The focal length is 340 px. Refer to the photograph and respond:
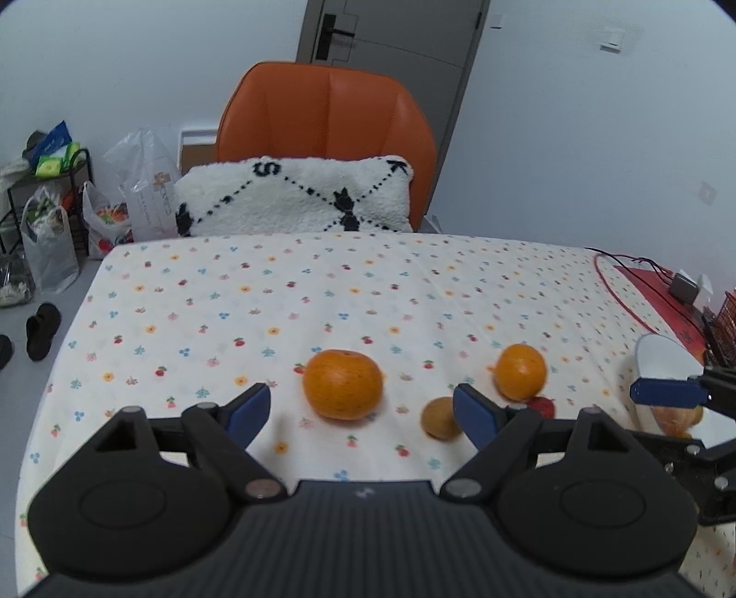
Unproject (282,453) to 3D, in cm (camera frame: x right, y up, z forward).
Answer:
(-4.3, -7.7, 16.5)

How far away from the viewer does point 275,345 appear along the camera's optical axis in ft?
0.725

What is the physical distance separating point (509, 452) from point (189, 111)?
171.9 centimetres

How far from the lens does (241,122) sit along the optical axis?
542mm

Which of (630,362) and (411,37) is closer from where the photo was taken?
(630,362)

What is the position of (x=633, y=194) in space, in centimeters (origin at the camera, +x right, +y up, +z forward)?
(84.9, 35.5, 78.5)

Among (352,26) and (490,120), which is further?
(490,120)

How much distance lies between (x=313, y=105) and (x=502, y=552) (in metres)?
0.773

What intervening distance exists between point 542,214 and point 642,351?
110.3cm

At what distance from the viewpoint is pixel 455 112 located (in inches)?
63.42

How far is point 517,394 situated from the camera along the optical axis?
210 millimetres

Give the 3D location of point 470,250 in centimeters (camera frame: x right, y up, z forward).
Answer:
(12.6, 6.6, 38.6)

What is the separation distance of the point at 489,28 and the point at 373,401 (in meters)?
1.930

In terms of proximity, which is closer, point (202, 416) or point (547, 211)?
point (202, 416)

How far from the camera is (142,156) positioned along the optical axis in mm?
1103

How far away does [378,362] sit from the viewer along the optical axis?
229 millimetres

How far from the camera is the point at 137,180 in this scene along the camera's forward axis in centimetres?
114.1

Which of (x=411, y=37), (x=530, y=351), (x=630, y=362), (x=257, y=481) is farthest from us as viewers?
(x=411, y=37)

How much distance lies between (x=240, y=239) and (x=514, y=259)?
1.038ft

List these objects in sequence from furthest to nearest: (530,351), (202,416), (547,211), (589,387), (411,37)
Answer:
(411,37)
(547,211)
(589,387)
(530,351)
(202,416)

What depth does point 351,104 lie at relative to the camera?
2.185ft

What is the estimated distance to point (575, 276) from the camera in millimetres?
410

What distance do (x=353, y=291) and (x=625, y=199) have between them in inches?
41.53
